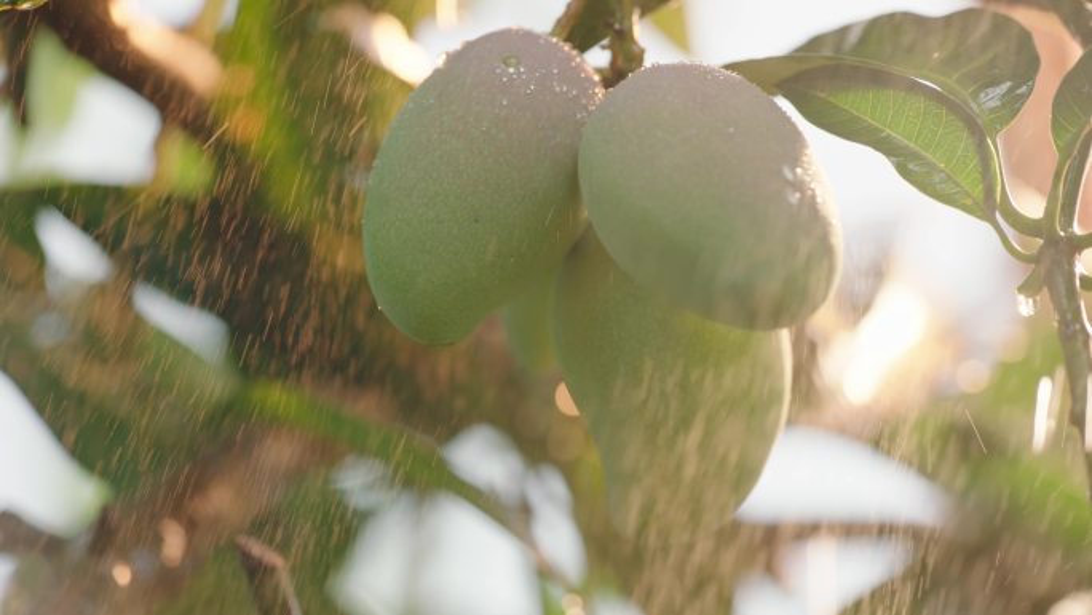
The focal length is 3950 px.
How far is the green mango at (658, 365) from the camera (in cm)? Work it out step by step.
Endpoints: (622, 272), (622, 534)
Real size ≈ 8.2 cm
Size in pixels = 534 − 272 = 262 px
Depth = focal length × real size / size in pixels = 3950 × 8.2 / 262 = 123.6 cm
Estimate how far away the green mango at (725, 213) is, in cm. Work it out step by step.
Endpoints: (709, 65), (709, 318)
Real size ≈ 7.7 cm
Size in pixels = 318 − 65 = 253 px
Depth = focal length × real size / size in pixels = 3950 × 7.7 / 253 = 120.2 cm
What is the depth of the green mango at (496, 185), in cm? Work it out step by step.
Endpoints: (468, 41), (468, 334)
Real size ≈ 9.1 cm
Size in pixels = 334 − 41 = 293 px
Depth = focal length × real size / size in pixels = 3950 × 9.1 / 293 = 122.7 cm
